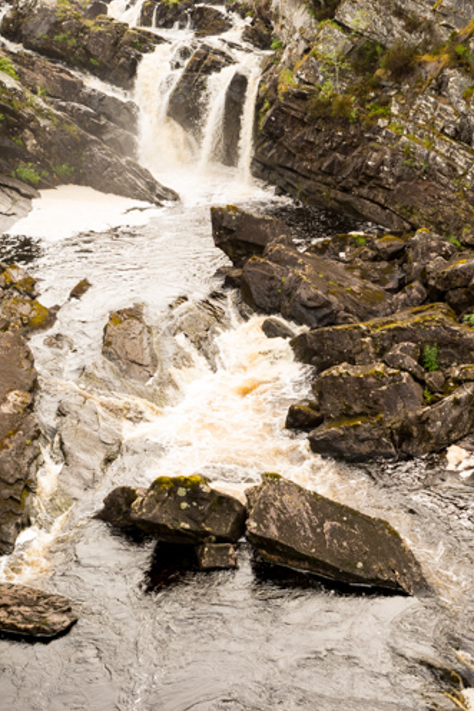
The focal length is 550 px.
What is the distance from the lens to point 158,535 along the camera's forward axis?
10638 mm

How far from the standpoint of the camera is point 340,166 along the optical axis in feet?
87.0

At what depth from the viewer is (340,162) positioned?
26460 mm

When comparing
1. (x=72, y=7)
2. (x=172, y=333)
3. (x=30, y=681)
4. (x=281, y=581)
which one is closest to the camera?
(x=30, y=681)

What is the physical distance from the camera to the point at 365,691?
7.98 metres

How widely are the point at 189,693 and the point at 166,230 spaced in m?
21.9

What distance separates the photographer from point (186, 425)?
14040 millimetres

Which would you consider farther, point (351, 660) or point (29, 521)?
point (29, 521)

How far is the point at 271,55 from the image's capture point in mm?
32828

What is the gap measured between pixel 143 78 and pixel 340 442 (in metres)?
30.6

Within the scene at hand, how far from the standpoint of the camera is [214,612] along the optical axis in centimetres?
936

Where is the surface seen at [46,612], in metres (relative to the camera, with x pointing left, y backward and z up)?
(3.06, -9.14, -4.13)

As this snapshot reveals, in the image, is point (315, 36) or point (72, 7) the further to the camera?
point (72, 7)

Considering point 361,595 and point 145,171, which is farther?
point 145,171

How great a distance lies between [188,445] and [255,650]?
538 centimetres

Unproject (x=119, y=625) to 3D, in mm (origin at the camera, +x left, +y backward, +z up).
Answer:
(1892, -9157, -4373)

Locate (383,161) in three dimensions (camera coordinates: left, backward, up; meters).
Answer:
(-6.65, -24.15, 8.83)

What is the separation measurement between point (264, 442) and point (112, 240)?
15705 millimetres

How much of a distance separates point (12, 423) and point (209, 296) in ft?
29.8

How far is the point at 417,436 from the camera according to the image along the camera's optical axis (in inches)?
502

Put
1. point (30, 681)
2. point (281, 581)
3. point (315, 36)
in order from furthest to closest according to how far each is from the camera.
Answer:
point (315, 36) → point (281, 581) → point (30, 681)

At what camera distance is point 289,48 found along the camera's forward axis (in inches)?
1151

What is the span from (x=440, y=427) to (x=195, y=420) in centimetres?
604
